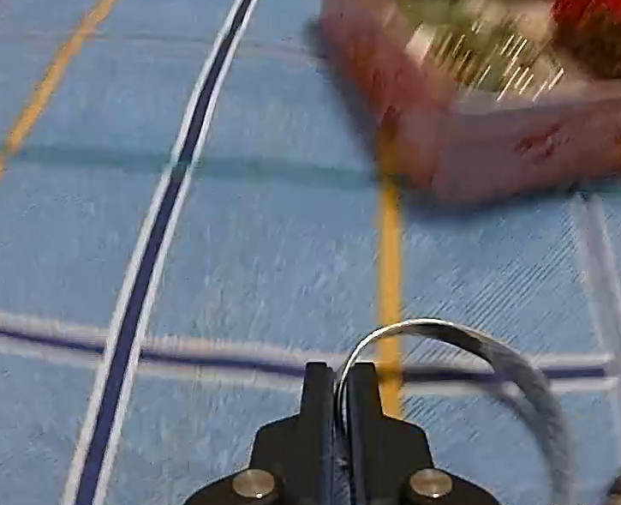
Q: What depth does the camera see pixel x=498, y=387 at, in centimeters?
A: ~14.4 centimeters
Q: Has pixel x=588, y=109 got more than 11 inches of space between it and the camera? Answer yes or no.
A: no
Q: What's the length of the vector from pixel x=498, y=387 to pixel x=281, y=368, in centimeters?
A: ~6.3 centimeters
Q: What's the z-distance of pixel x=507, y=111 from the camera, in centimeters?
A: ~16.3 centimeters
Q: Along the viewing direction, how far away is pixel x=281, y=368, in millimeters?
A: ~145 millimeters
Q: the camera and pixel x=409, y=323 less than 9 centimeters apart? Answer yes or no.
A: no
